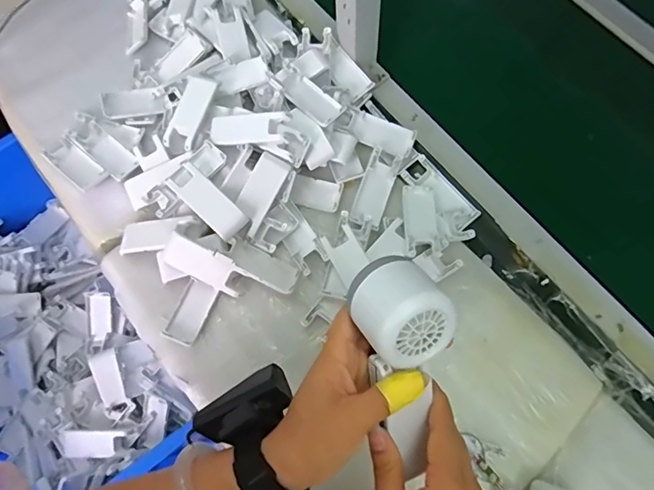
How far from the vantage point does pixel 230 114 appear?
0.58 metres

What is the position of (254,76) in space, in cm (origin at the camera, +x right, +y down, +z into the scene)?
(-9.4, -22.1, 61.1)

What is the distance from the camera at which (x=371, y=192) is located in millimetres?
581

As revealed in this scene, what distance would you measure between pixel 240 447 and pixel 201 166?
34.8 cm

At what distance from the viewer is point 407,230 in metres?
0.55

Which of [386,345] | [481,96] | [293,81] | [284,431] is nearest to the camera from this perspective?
[386,345]

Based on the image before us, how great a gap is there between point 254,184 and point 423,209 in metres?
0.21

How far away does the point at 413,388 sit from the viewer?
1.010 feet

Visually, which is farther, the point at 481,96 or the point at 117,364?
the point at 481,96

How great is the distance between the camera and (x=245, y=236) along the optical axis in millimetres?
552

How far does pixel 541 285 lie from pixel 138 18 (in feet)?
2.16

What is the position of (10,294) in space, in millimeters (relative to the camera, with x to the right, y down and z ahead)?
(-509, 79, 757)

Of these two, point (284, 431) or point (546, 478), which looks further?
point (546, 478)

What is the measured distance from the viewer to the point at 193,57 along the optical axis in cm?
63.2

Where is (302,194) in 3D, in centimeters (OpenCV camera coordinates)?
(-3.0, -6.3, 58.8)

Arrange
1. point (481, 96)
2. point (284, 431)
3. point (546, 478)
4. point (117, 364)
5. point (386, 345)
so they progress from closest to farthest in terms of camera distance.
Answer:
point (386, 345) < point (284, 431) < point (546, 478) < point (117, 364) < point (481, 96)

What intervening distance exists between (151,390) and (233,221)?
30.1 centimetres

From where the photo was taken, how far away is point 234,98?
61.5cm

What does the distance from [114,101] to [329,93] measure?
289 millimetres

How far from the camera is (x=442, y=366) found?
0.52 m

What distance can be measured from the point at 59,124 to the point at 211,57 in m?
0.22

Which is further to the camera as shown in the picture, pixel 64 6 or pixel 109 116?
pixel 64 6

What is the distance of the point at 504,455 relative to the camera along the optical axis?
477 mm
